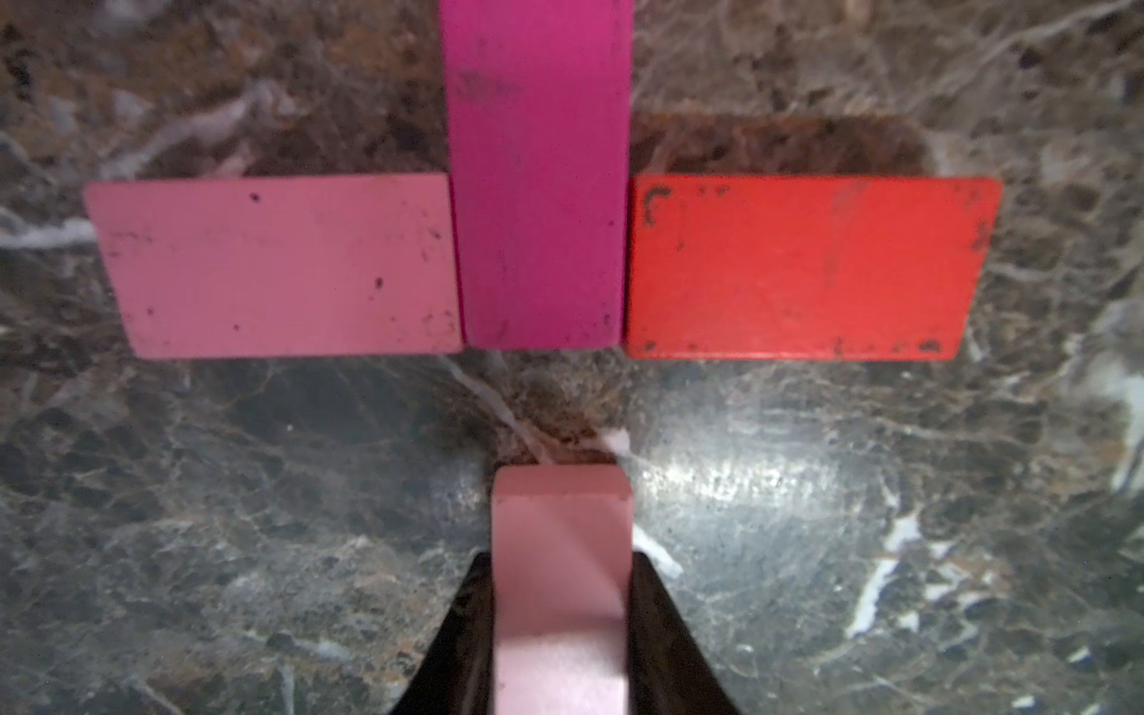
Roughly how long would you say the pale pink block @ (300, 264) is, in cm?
Maybe 6.0 centimeters.
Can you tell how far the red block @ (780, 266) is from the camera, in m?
0.069 meters, roughly.
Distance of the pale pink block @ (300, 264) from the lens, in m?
Roughly 0.069 meters.
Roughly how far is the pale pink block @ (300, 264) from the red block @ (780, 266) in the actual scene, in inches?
3.3 inches or so.
